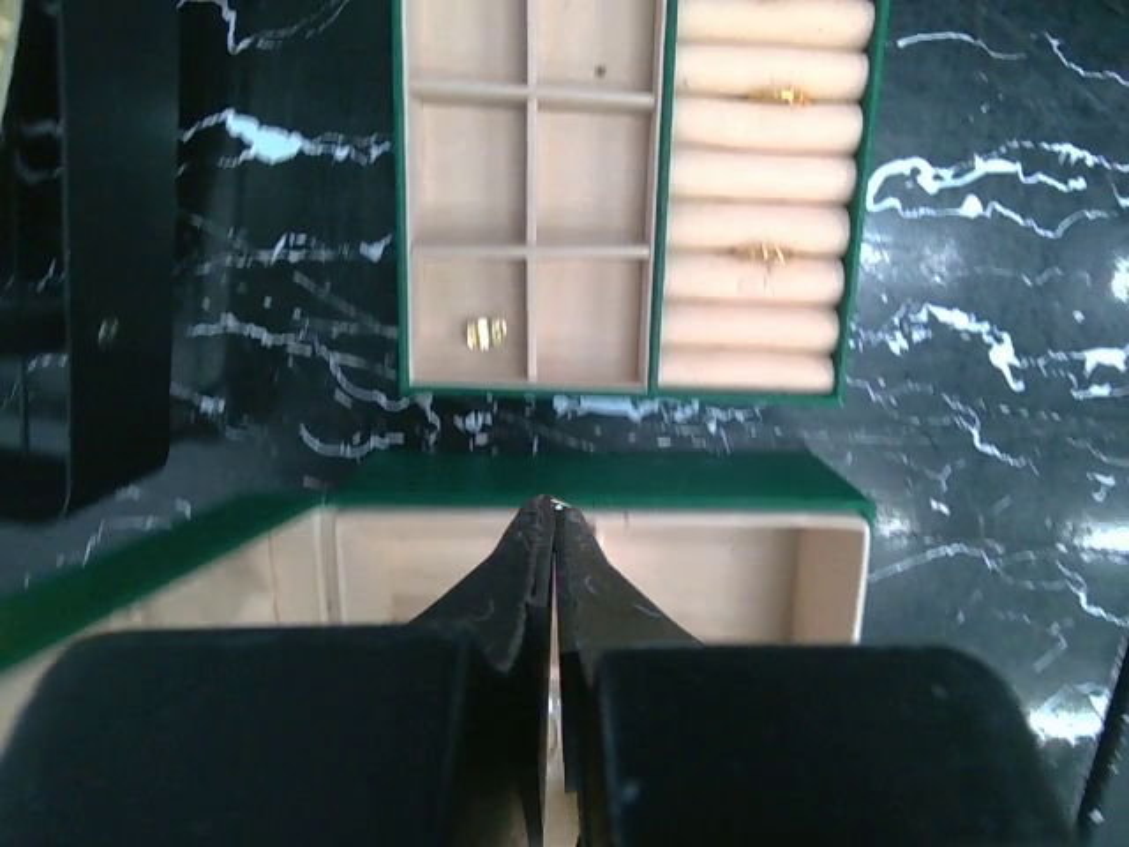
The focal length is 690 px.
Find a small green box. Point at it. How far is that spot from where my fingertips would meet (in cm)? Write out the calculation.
Where the fingertips would meet: at (558, 519), depth: about 14.9 cm
Small green box: at (632, 175), depth: about 24.0 cm
Forward = object depth - fingertip depth = 24.0 - 14.9 = 9.1 cm
Right of the fingertips: about 2.5 cm
Down from the fingertips: about -10.8 cm
Distance = sqrt(forward^2 + right^2 + down^2) = sqrt(9.1^2 + 2.5^2 + (-10.8)^2) = 14.3 cm
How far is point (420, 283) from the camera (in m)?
0.247
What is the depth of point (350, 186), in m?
0.246
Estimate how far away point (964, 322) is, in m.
0.256
